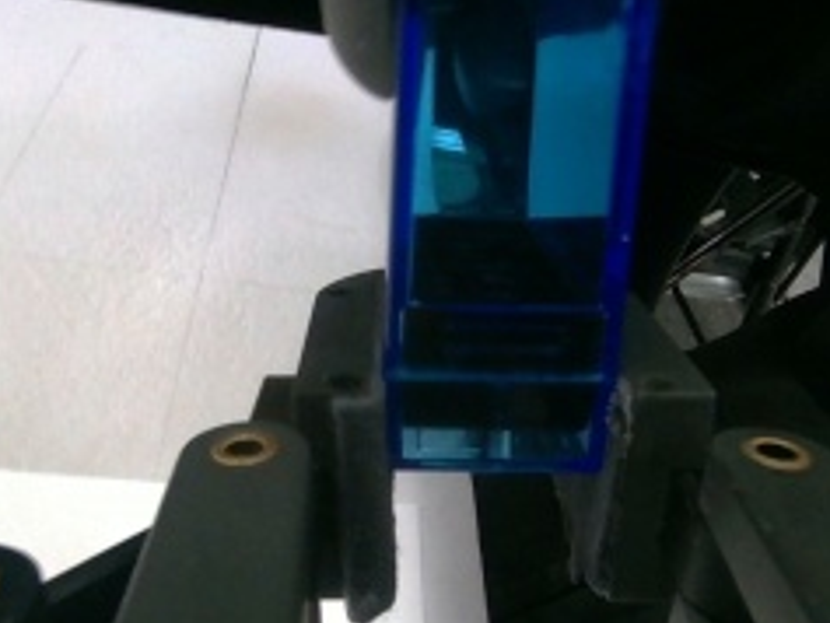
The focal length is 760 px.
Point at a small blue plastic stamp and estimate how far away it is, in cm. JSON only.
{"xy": [523, 89], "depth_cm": 7.9}
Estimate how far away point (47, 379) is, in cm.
26.7
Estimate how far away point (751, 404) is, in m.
0.342
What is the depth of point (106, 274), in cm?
30.7
